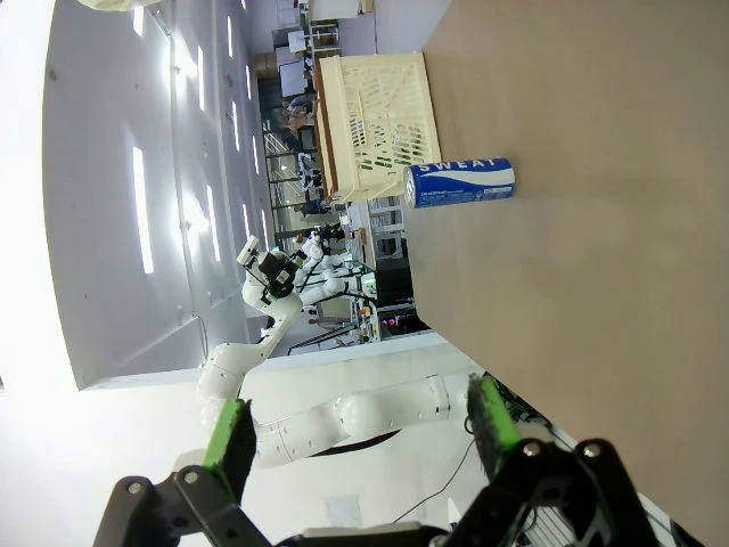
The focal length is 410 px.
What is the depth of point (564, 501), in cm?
9.3
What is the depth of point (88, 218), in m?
2.17
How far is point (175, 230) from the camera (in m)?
3.77
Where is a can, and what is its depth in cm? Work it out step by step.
Pixel: (447, 182)
Edges: (457, 162), (461, 202)
Size in the image = √((461 − 457)² + (202 − 162)²) = 40 px
True size ≈ 4.8 cm
Distance = focal length × true size / size in the image = 410 × 4.8 / 40 = 49.2 cm
